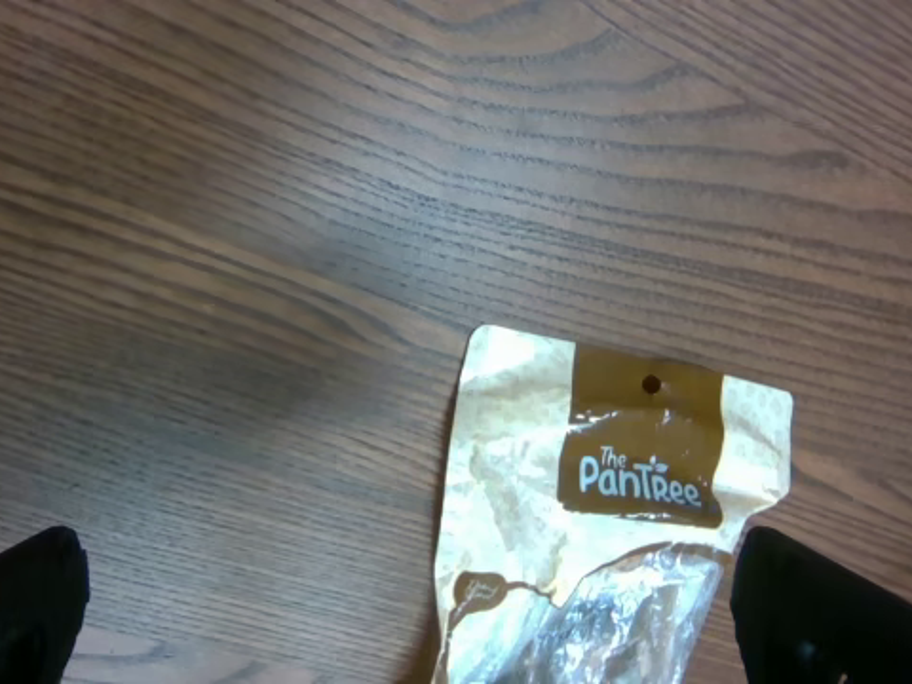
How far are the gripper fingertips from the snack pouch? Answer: around 18.7 cm
